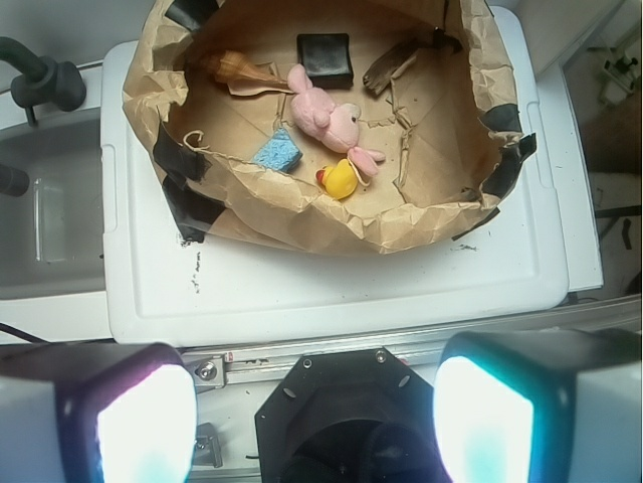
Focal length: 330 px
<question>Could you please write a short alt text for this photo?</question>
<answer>A gripper faces an open paper bag of small toys and other objects, resting on a white surface beside a sink.</answer>
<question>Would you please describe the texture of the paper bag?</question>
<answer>The brown paper is creased and crumpled, with a ragged rim and patches of black tape.</answer>
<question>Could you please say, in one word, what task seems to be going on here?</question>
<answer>Picking</answer>
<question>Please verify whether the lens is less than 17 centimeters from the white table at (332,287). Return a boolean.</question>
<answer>False</answer>
